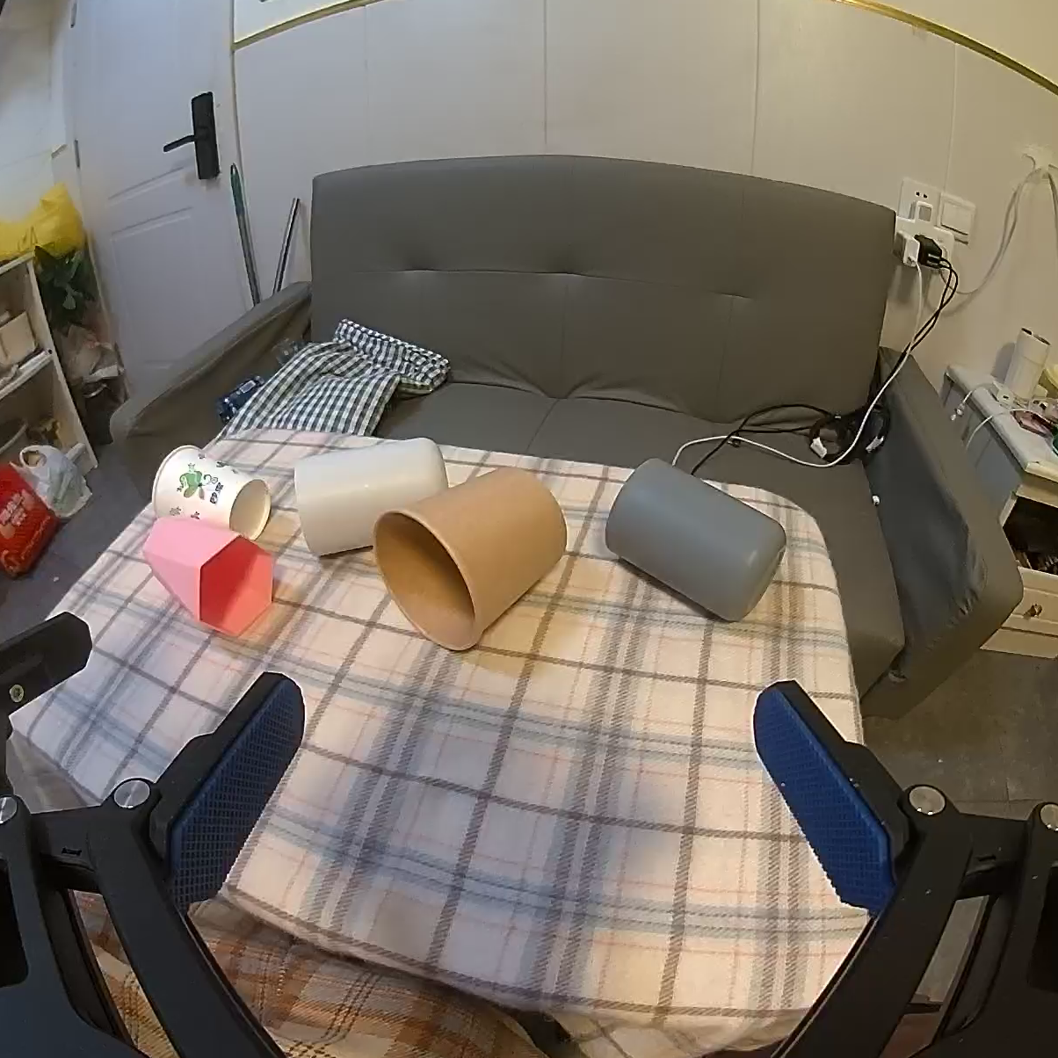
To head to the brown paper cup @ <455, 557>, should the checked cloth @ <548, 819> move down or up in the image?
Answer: up
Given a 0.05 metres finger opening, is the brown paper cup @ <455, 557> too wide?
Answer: yes
